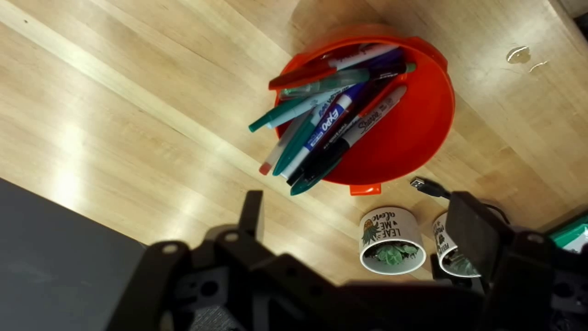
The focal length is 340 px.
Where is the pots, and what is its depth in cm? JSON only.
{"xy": [390, 220], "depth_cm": 42.2}
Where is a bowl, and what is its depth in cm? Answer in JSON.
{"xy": [418, 128], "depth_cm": 31.0}
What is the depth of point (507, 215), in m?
0.432
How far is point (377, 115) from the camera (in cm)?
31.1
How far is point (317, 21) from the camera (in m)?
0.291
